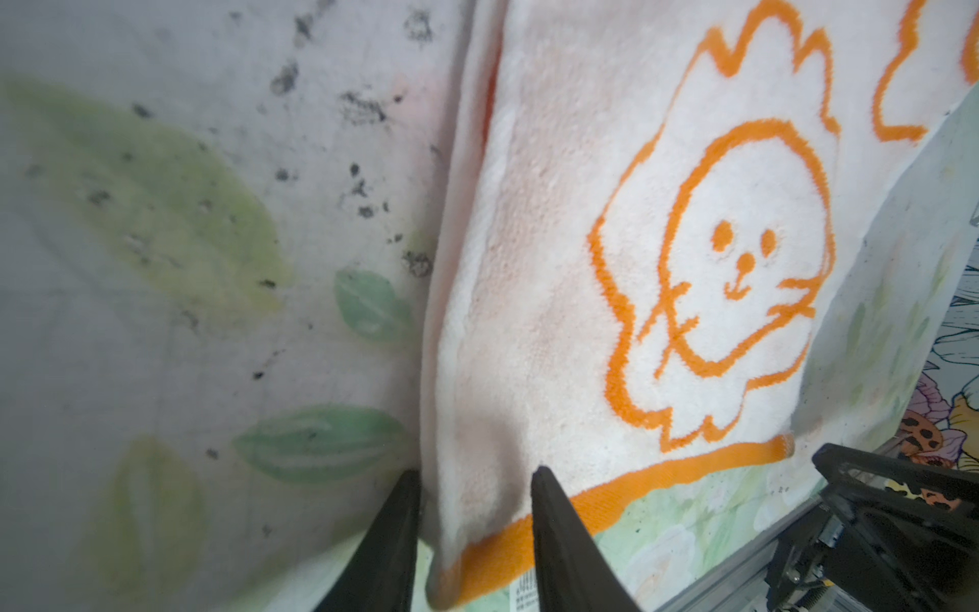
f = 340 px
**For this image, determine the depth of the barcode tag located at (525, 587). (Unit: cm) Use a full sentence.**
The distance between the lens and the barcode tag located at (525, 587) is 13.4 cm.

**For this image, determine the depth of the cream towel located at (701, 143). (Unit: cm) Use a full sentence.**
The distance between the lens and the cream towel located at (701, 143) is 9.7 cm.

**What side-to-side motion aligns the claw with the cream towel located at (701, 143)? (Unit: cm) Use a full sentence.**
The lateral move that lines the hand up with the cream towel located at (701, 143) is 6.5 cm right.

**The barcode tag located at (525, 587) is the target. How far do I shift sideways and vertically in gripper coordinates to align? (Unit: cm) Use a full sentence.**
To center the barcode tag located at (525, 587) on the tool axis, the gripper moves 2.0 cm right and 6.7 cm down.

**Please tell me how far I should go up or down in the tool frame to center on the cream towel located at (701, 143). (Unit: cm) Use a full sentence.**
In the gripper's frame, the cream towel located at (701, 143) sits relative to its pointing line, up or down, at 8.0 cm up.

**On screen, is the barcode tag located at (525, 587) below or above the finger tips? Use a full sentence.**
The barcode tag located at (525, 587) appears below the finger tips in the shot.

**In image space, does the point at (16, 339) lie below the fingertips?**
No.

